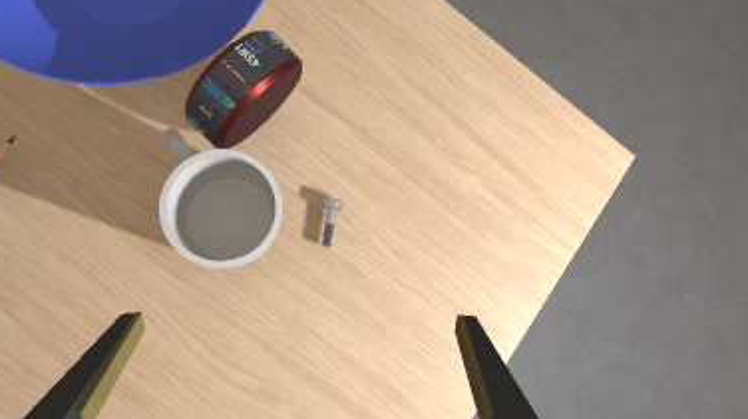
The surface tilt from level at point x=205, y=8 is 35°.
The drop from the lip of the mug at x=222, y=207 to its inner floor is 7.6 cm.
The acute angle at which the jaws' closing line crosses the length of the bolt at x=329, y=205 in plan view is 83°.
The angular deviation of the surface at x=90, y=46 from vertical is 54°.
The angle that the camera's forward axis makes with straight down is 14°.
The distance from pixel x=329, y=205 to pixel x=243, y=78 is 11.7 cm.
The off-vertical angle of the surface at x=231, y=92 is 69°.
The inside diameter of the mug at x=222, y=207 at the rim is 6.4 cm.
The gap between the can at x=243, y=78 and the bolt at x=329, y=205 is 7.3 cm.
